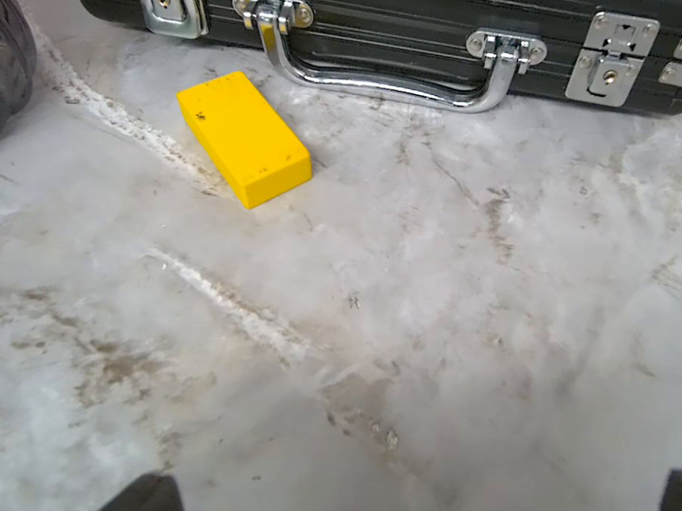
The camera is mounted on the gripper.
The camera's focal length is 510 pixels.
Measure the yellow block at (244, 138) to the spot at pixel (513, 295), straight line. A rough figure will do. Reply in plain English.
They're about 120 millimeters apart.
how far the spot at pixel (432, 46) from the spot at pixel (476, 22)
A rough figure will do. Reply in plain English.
Roughly 22 millimeters in a straight line.
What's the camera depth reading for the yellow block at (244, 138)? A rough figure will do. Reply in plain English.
Roughly 210 millimeters.
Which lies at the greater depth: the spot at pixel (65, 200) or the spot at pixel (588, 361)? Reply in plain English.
The spot at pixel (65, 200) is deeper.
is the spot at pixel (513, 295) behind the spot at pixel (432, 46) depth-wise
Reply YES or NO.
NO
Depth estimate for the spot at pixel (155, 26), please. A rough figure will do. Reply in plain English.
241 millimeters or so.
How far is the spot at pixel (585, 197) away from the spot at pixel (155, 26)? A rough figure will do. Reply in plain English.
About 207 millimeters apart.
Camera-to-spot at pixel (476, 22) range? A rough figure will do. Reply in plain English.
The spot at pixel (476, 22) sits about 207 millimeters away.
